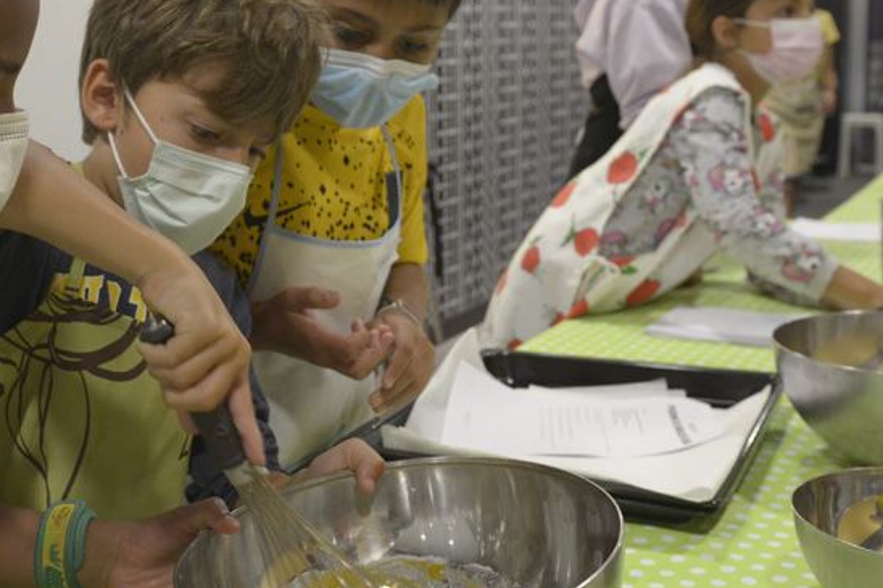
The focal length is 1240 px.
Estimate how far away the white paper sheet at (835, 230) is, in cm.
258.0
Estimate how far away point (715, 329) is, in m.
1.817
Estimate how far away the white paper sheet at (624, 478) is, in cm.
119.3
